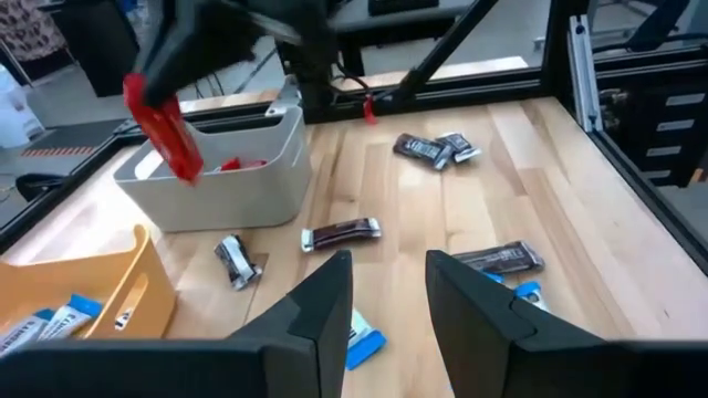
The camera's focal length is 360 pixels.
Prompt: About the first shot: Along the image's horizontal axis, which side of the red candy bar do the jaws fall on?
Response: Right.

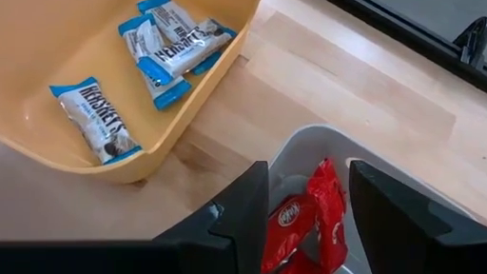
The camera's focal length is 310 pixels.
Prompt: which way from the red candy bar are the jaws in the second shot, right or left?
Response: Left.

